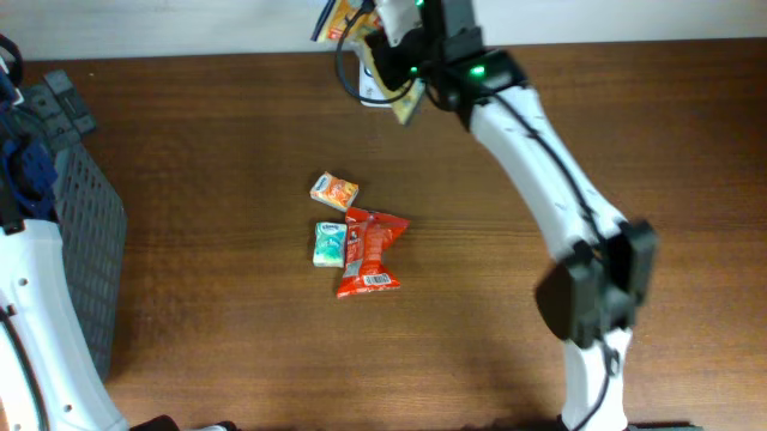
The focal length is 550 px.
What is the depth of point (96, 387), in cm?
40.7
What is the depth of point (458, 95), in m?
0.58
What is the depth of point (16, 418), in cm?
37.2
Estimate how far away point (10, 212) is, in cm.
37.9
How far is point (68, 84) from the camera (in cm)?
56.4
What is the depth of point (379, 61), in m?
0.70
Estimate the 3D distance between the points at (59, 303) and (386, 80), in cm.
46.3
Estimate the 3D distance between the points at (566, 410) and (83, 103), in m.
0.66
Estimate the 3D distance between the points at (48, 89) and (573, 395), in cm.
65.6
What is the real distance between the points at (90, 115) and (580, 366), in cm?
58.8
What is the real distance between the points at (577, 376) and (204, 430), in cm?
43.0
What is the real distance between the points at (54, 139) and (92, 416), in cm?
30.3
